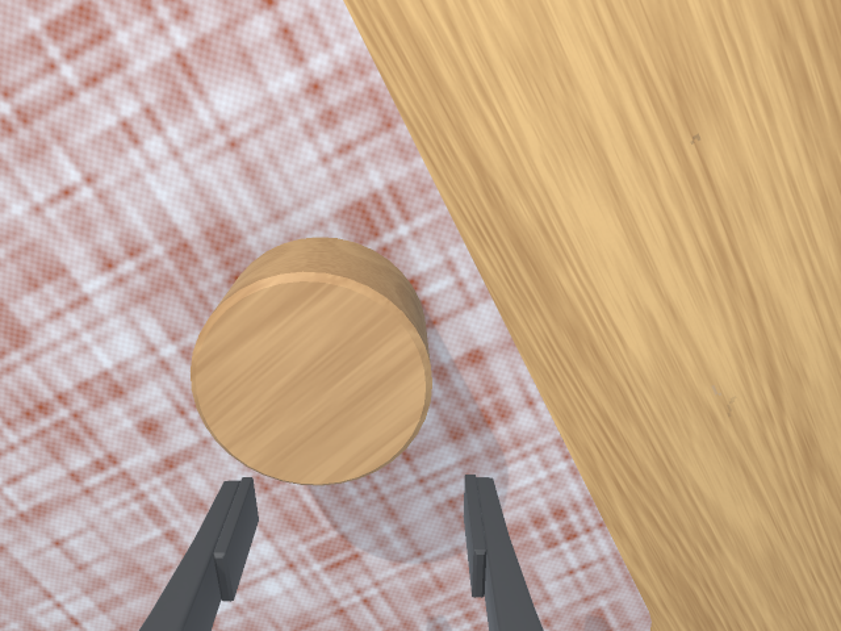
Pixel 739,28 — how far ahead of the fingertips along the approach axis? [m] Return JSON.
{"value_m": 0.054}
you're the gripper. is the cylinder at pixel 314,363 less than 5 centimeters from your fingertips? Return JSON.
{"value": true}
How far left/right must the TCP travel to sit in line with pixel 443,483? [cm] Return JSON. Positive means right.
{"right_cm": 1.7}
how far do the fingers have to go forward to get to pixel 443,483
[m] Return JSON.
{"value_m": 0.047}
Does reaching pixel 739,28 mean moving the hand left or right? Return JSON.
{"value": "right"}
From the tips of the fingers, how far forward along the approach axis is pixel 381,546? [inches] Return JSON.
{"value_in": 1.8}
